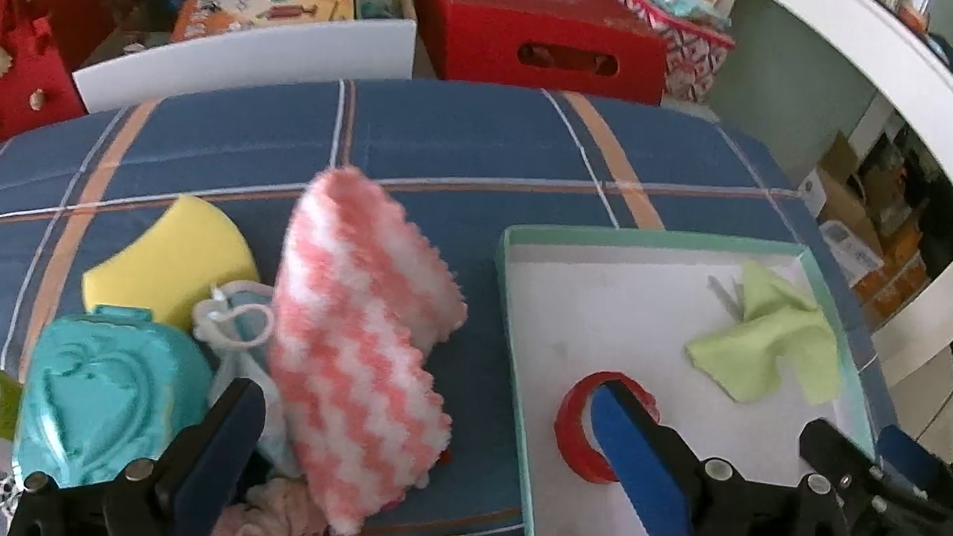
Ignore everything else; how wide is the pink-and-white cloth?
Answer:
5.8 cm
Estimate the real-world distance between the pink-and-white cloth at pixel column 359, row 357 and the tabletop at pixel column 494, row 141.
Answer:
22.6 cm
Tell me the distance from the viewpoint to the pink-and-white cloth.
Answer:
15.2 cm
Where along the depth axis is the tabletop, counting from the camera?
Answer:
31.5 cm
